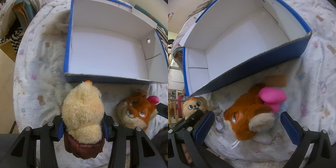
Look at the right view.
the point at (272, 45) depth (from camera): 18.4 centimetres.
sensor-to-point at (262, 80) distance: 19.2 centimetres.
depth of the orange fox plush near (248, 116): 11.7 centimetres.
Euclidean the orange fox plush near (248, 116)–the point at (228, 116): 5.8 centimetres.
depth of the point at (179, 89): 164.8 centimetres.
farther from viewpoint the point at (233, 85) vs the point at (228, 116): The point at (233, 85).
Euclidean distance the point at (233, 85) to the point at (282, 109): 15.7 centimetres.
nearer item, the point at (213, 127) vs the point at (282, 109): The point at (282, 109).
